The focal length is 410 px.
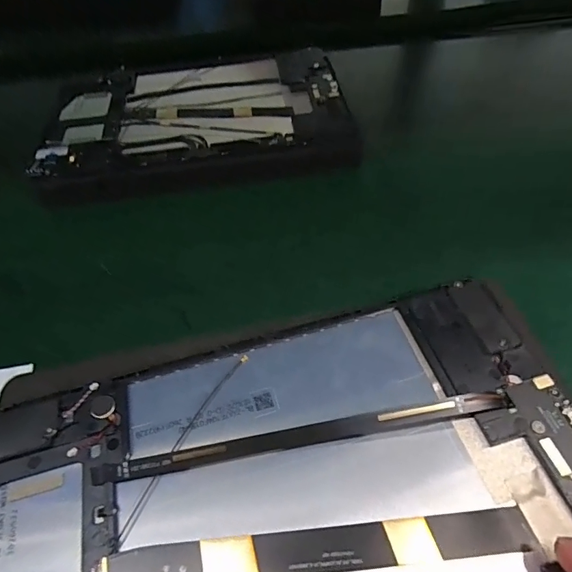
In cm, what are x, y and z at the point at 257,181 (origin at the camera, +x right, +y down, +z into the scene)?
(-2.1, -7.6, 30.2)

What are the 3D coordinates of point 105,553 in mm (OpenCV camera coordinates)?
(-63, 94, 146)

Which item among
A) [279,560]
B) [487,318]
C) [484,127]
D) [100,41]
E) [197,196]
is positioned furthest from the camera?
[484,127]

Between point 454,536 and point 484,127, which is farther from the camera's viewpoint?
point 484,127

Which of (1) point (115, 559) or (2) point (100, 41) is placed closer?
(1) point (115, 559)

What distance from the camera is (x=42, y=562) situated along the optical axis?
14.7 cm

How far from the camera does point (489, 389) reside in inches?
6.86

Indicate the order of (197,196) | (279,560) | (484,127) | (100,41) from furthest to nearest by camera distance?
(484,127), (100,41), (197,196), (279,560)

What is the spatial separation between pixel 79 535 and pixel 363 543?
102 millimetres

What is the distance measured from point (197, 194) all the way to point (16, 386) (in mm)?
161

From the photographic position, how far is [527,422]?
163 mm

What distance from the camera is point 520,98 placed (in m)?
0.597

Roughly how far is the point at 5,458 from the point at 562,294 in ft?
0.922

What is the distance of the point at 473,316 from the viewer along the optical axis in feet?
0.624

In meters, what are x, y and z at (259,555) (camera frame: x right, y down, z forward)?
(-0.009, 0.094, 0.145)

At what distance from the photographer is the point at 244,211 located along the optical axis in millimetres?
300

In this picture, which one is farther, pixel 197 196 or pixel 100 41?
pixel 100 41

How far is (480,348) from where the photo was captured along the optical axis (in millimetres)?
183

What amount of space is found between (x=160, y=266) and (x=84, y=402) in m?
0.121

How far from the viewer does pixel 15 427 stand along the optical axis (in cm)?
17.5

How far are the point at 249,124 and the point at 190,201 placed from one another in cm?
8.7

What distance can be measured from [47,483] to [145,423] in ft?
0.135

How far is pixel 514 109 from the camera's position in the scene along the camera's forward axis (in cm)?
59.9
